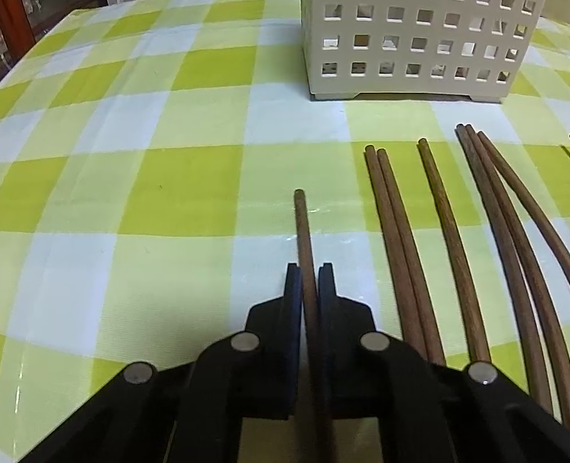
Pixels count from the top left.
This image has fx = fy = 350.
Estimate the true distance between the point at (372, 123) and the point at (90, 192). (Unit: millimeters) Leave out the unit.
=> 162
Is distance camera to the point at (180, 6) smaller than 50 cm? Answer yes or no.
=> yes
